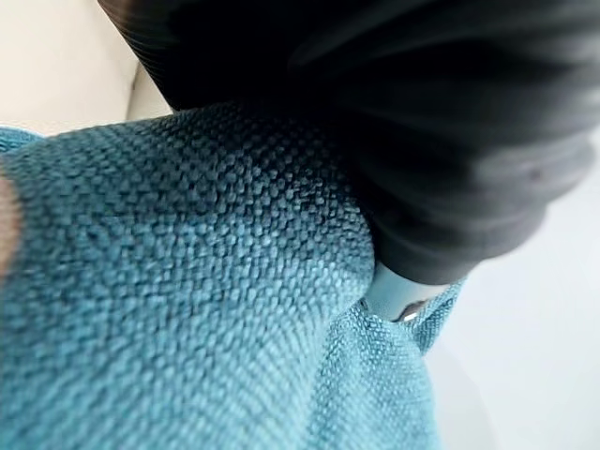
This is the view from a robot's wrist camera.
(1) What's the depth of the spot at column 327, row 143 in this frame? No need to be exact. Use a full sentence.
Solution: The distance between the lens and the spot at column 327, row 143 is 0.07m.
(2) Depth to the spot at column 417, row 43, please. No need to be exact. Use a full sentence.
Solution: In camera coordinates, the spot at column 417, row 43 has a depth of 0.05m.
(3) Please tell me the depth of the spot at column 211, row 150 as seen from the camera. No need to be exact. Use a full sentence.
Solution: In this image, the depth of the spot at column 211, row 150 is roughly 0.06m.
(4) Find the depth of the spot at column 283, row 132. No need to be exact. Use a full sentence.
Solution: Looking through the camera, the spot at column 283, row 132 is about 0.06m away.
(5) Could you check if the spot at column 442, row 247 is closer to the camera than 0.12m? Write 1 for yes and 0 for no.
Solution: 1
